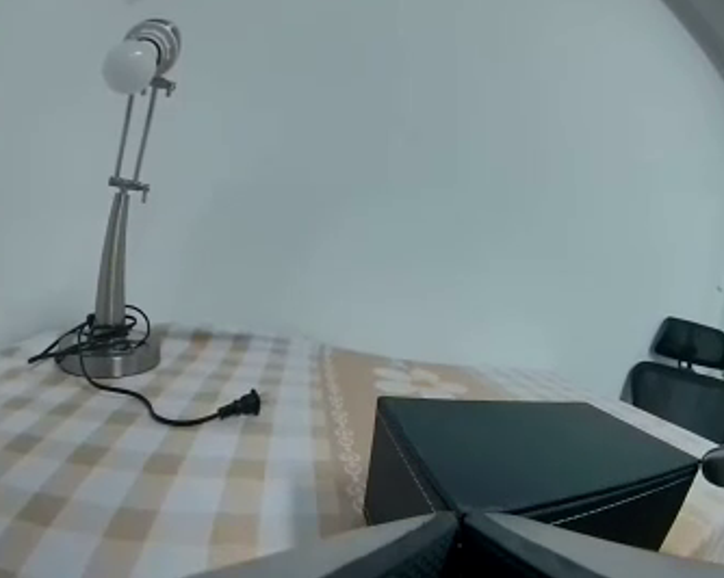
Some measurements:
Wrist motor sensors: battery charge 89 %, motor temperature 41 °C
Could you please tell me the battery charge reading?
The battery charge is 89 %.

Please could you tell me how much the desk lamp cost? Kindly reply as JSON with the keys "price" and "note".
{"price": null, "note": "The lamp's price can't be told from the photo."}

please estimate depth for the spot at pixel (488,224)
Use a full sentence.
The distance between the lens and the spot at pixel (488,224) is 73.9 cm.

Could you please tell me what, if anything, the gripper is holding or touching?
The gripper's tips are right by the near edge of a dark box, but it isn't clear whether they are touching it.

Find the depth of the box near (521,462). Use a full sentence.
The distance between the lens and the box near (521,462) is 13.2 cm.

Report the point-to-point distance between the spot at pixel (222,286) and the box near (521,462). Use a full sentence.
From the spot at pixel (222,286) to the box near (521,462) it is 63.2 cm.

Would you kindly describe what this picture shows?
A silver desk lamp with its black cord and a dark box sit on a checked tablecloth in front of a pale wall, with part of a black chair at the right and the gripper's tips at the bottom.

